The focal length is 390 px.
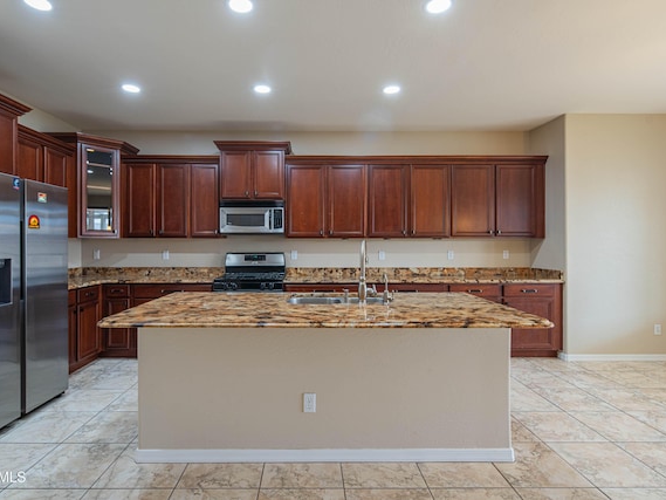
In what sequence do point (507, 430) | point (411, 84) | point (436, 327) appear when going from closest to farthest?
point (436, 327) → point (507, 430) → point (411, 84)

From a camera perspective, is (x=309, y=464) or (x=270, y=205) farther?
(x=270, y=205)

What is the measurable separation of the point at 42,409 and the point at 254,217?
8.71 ft

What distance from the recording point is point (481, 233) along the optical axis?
15.8 feet

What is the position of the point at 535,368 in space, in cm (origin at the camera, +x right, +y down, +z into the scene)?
(210, 123, 417)

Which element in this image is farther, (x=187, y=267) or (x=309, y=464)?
(x=187, y=267)

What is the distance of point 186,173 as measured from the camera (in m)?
4.58

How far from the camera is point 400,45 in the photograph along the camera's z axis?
283cm

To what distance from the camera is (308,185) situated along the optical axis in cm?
467

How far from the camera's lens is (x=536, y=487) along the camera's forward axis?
2.10 m

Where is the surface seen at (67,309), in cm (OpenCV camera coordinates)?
(-232, 52, 332)

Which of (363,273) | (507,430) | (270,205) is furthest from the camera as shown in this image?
(270,205)

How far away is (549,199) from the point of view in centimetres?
473

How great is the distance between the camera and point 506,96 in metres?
3.86

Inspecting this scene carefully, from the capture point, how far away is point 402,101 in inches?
156

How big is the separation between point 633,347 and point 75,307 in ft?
19.6

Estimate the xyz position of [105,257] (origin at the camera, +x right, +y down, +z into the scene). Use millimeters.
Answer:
(-2880, 88, 4829)

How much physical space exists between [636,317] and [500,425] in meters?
3.23

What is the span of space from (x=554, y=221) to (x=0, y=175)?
206 inches

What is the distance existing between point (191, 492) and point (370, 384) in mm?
1103

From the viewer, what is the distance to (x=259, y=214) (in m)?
4.57

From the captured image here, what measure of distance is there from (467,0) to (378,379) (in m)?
2.29

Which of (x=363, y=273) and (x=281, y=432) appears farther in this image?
(x=363, y=273)
